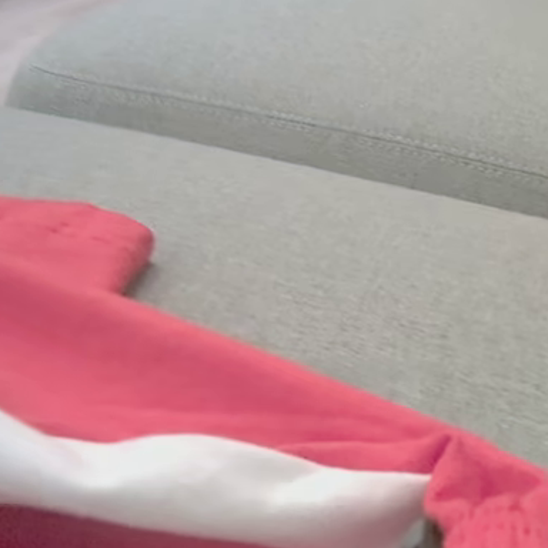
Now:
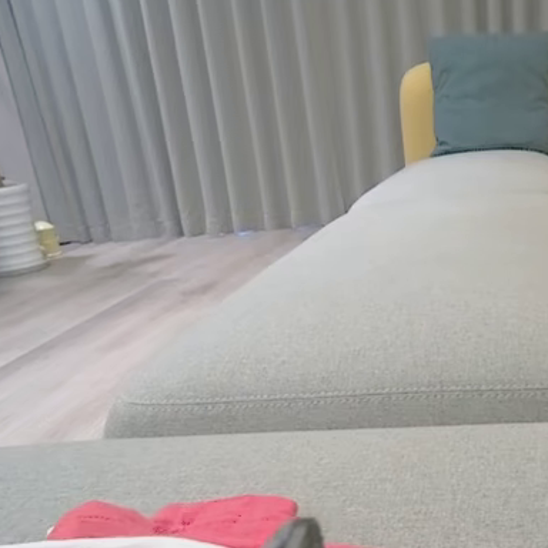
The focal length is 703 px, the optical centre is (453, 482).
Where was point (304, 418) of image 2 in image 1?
[247, 140]
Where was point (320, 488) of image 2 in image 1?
[204, 223]
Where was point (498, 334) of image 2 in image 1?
[508, 93]
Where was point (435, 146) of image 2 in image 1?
out of view
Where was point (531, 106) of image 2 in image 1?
out of view
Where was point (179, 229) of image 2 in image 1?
out of view
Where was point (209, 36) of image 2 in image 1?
out of view
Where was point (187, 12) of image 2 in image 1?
out of view
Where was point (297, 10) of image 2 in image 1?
out of view
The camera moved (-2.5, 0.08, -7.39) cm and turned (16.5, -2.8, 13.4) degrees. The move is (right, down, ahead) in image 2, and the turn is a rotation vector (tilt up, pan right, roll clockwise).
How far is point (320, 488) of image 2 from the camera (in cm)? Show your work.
Same point in image 1: (204, 223)
Lens distortion: small
With the camera's turn undone = (204, 223) rotated by (-16.5, 2.8, -13.4) degrees = (226, 492)
Disparity in x = 226 - 320 = -94 px
Pixels from centre = 226 - 453 = -227 px
Depth = (focal length * move right - pixels from centre * move ahead) / disparity = (703 * (-2.5) - (-227) * (-7.39)) / (-94) = (-1757.5 - 1677.53) / (-94) = -3435.03 / (-94) = 36.5 cm
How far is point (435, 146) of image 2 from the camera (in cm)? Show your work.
Same point in image 1: out of view, so can't triangulate
Depth by eye: about 257.7 cm
